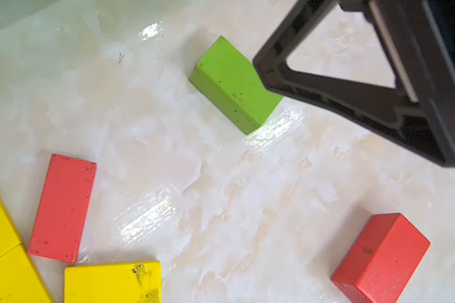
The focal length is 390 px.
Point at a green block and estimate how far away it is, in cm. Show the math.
Position in the image: (225, 77)
Opposite edges: (203, 56), (268, 117)
Size in pixels = sqrt((268 - 203)^2 + (117 - 56)^2) = 89 px
Actual size ≈ 6.0 cm
Depth = focal length * actual size / size in pixels = 390 * 6.0 / 89 = 26.3 cm
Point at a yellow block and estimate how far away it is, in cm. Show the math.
Position in the image: (104, 290)
Opposite edges: (64, 294), (160, 289)
Size in pixels = sqrt((160 - 64)^2 + (294 - 289)^2) = 96 px
Actual size ≈ 5.9 cm
Depth = focal length * actual size / size in pixels = 390 * 5.9 / 96 = 24.0 cm
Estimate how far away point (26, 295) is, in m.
0.236
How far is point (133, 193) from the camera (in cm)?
27.3
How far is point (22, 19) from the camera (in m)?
0.286
